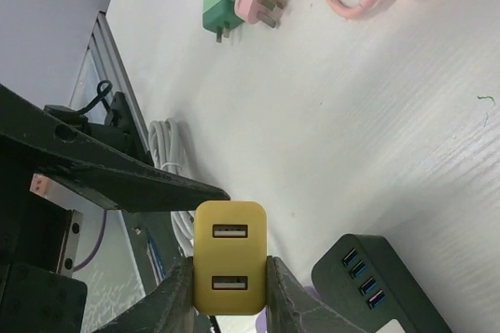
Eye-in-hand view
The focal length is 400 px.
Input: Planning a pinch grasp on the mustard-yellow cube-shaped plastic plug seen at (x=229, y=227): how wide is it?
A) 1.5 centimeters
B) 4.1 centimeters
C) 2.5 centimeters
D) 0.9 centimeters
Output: C
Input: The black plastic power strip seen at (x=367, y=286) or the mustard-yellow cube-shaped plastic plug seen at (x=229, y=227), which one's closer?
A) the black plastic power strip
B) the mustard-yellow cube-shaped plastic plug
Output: B
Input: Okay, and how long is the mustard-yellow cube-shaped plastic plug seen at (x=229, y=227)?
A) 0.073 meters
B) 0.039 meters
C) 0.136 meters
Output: B
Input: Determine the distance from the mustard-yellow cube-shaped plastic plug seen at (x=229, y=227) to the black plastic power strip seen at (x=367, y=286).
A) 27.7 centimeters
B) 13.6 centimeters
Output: B
